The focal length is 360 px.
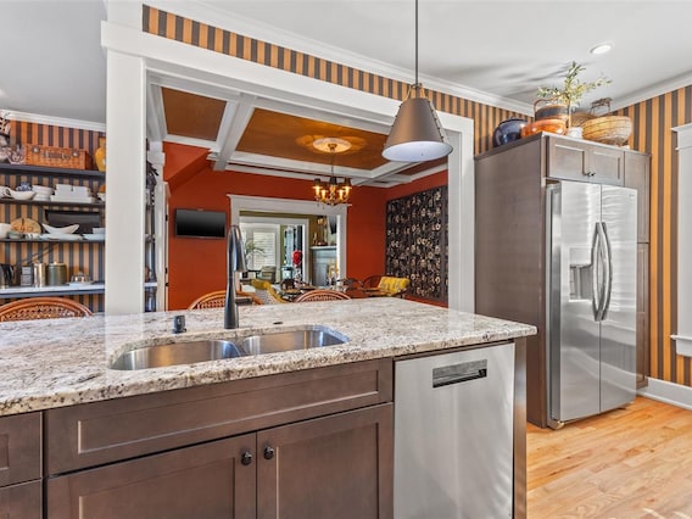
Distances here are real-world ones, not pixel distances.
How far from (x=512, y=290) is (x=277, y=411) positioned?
241cm

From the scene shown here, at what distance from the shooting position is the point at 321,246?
9966mm

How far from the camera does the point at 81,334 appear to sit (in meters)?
1.43

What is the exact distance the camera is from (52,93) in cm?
342

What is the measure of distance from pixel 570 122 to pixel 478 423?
2913 millimetres

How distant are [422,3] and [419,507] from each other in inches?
101

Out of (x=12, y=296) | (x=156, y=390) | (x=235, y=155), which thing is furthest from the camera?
(x=235, y=155)

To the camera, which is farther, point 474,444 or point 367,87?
point 367,87

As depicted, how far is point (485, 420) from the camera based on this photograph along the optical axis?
4.84 ft

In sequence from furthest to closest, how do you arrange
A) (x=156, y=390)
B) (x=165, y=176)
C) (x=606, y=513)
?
1. (x=165, y=176)
2. (x=606, y=513)
3. (x=156, y=390)

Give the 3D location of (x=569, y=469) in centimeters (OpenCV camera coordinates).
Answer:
(134, 126, 216)

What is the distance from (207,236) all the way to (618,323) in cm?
509

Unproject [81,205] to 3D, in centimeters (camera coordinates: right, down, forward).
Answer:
(-288, -59, 401)

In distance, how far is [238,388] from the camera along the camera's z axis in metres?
1.04

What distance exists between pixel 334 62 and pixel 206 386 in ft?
8.23

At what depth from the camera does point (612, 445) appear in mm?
2438

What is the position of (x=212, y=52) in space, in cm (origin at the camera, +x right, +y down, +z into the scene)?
(-83, -129, 229)

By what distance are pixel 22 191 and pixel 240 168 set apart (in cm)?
279

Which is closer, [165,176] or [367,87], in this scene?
[367,87]

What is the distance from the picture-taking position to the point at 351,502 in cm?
122

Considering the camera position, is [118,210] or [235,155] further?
[235,155]

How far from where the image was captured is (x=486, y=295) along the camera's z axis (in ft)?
10.5

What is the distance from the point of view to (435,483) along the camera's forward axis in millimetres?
1372
